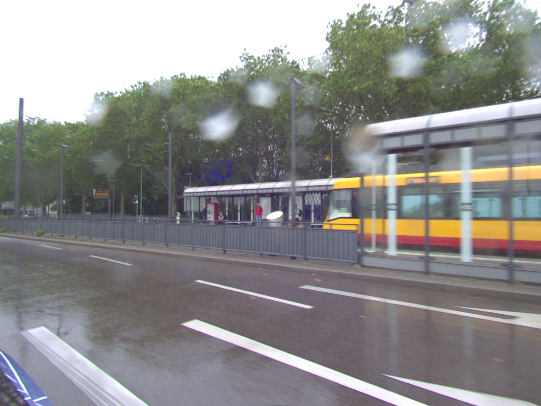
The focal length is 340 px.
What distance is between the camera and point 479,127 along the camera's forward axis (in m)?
5.97

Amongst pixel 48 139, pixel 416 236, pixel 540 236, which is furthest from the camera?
pixel 48 139

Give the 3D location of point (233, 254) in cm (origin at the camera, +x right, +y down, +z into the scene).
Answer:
(-106, 146, 978)

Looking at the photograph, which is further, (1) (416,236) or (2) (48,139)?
(2) (48,139)

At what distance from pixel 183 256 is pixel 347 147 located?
24.8m

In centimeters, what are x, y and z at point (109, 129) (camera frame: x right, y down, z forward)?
(-1931, -857, 4097)

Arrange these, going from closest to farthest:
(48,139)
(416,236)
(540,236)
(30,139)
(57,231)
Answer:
(540,236) → (416,236) → (57,231) → (48,139) → (30,139)

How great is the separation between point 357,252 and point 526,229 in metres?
7.25

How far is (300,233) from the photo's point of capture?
8.34 m

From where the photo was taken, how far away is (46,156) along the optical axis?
62.9m

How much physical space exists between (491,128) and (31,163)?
79.6 m

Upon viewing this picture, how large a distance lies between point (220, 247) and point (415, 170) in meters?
8.20

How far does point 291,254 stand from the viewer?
8433 mm

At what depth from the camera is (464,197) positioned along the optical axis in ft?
20.2

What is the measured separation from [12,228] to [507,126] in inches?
1031

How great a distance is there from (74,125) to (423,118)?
75.5 meters

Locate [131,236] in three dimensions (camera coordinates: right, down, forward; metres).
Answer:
(-5.35, 1.25, 13.12)

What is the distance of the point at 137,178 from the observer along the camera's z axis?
52.2m

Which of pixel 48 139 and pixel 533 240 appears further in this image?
pixel 48 139

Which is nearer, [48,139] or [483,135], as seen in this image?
[483,135]

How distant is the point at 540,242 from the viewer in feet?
34.5

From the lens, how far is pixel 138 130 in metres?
41.1

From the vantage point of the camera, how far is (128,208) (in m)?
74.6
